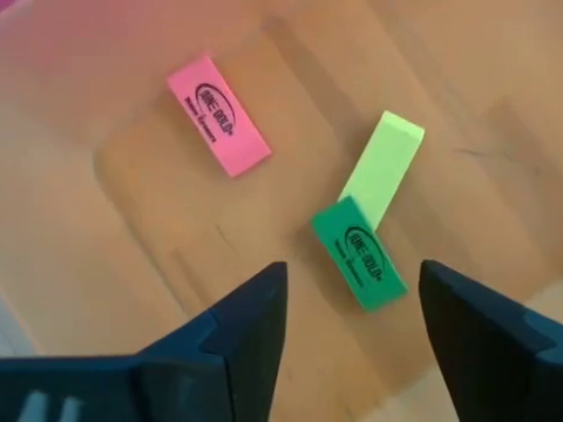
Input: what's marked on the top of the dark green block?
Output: black printed lettering with a curved outline around it
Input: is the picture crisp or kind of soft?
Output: it's a bit soft and blurry, though the main objects are still easy to make out.
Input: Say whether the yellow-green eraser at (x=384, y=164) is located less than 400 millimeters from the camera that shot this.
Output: yes
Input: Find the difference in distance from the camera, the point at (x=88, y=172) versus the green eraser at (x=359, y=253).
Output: 28 millimeters
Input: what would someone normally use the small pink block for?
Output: it looks like an eraser, so it'd be for rubbing out pencil marks.
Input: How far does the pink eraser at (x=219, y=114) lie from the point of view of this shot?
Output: 164 millimeters
